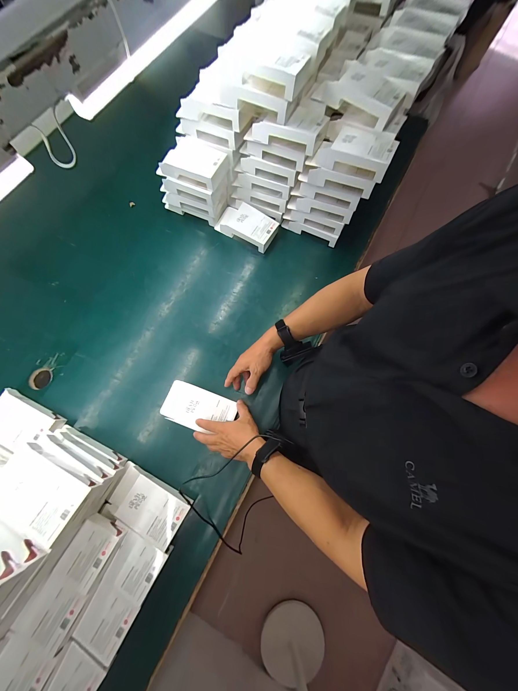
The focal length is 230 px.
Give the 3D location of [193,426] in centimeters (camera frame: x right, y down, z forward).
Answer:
(-15.6, 19.5, 54.3)

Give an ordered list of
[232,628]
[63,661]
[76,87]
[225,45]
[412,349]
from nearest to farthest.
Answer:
[412,349] < [76,87] < [63,661] < [225,45] < [232,628]

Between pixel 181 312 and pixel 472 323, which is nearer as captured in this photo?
pixel 472 323

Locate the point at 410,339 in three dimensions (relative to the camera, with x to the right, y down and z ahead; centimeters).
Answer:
(15.3, -0.6, 22.7)

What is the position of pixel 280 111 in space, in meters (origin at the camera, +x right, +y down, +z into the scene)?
(0.048, -0.533, 0.516)

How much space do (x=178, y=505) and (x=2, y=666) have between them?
358mm

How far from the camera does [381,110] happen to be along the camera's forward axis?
49.8 cm

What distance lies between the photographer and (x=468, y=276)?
201mm

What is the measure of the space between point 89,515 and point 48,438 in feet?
0.595

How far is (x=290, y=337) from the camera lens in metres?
0.477

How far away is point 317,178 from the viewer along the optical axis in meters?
0.579

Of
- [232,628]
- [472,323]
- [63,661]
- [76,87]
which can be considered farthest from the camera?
[232,628]

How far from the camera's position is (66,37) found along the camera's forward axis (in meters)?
0.226

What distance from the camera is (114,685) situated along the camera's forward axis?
1.594ft

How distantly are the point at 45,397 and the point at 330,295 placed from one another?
0.750 m

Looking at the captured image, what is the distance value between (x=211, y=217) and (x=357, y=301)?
0.541 meters

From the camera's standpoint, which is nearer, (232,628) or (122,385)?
(122,385)

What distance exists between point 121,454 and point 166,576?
1.274 feet

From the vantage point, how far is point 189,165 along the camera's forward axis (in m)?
0.670

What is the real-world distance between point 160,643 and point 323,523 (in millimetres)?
604

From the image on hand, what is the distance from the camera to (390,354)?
249mm

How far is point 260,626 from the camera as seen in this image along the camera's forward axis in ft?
3.537
